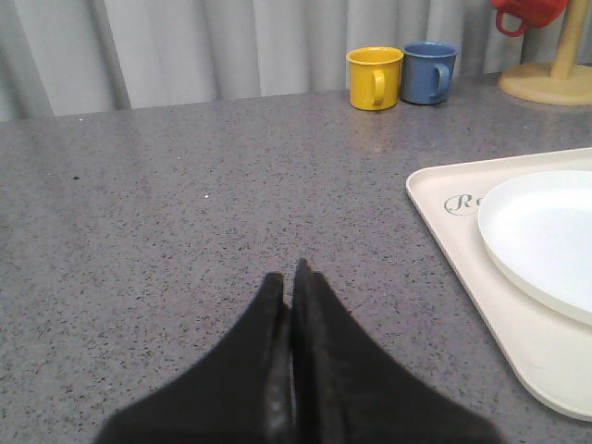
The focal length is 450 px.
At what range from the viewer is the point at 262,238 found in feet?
1.319

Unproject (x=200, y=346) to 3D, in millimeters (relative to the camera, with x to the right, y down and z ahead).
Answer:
(-65, 98, 307)

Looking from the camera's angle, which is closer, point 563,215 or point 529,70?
point 563,215

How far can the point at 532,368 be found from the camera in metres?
0.275

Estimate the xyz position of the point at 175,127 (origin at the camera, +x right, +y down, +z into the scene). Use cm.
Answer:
(-16.9, -10.3, 63.2)

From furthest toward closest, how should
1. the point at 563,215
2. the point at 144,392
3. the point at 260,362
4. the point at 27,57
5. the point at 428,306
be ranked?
the point at 27,57, the point at 563,215, the point at 428,306, the point at 144,392, the point at 260,362

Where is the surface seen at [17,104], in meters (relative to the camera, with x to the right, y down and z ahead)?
(-0.429, -0.149, 0.702)

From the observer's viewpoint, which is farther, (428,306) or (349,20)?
(349,20)

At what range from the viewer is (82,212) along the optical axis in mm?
460

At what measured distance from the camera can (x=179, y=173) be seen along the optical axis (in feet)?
1.694

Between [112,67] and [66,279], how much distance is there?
16.50 inches

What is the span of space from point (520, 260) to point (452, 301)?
0.070 metres

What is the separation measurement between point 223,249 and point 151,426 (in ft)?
1.119

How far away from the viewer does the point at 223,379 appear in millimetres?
70

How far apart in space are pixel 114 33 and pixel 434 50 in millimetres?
451

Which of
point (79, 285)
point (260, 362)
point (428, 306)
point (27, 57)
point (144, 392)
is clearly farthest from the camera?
point (27, 57)

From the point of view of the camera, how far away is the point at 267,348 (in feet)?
0.264

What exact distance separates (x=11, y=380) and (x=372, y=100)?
0.502m

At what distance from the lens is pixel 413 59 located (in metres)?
0.607

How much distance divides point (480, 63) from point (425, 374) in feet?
1.997

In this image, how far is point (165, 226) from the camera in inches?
16.91

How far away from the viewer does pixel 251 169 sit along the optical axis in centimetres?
51.3
